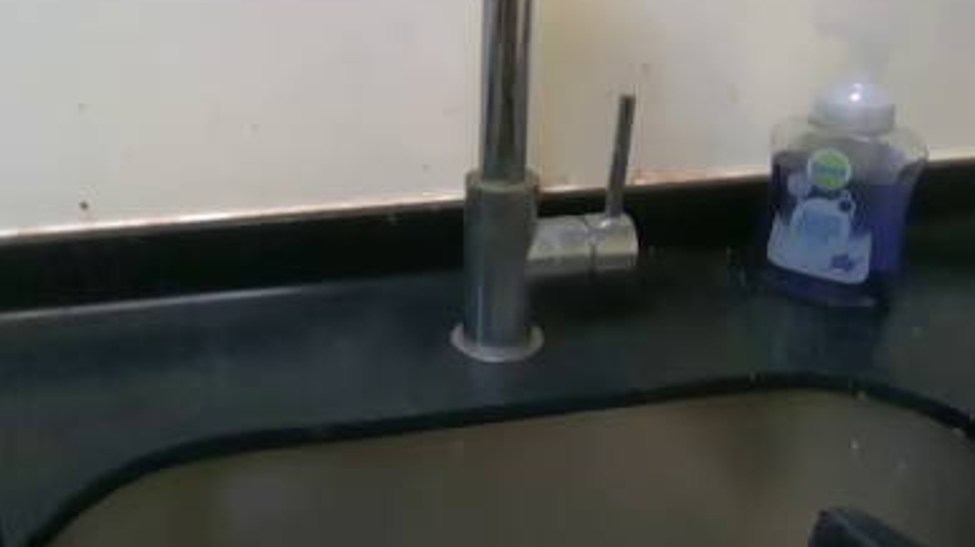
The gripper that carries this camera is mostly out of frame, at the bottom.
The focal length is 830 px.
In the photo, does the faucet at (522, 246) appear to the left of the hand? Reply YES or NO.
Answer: NO.
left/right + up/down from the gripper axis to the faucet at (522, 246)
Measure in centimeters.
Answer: In the gripper's frame, pointing the fingers straight at the faucet at (522, 246) calls for a shift of 5.5 centimeters to the right and 11.8 centimeters down.
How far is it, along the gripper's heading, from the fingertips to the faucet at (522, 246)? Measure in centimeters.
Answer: Close to 28.9 centimeters.
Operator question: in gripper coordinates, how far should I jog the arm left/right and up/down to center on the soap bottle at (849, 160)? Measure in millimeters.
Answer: The sideways and vertical offset from the gripper's axis to the soap bottle at (849, 160) is 240 millimeters to the right and 98 millimeters down.
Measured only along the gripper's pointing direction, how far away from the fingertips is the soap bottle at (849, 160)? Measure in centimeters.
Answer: About 35.5 centimeters along the axis.
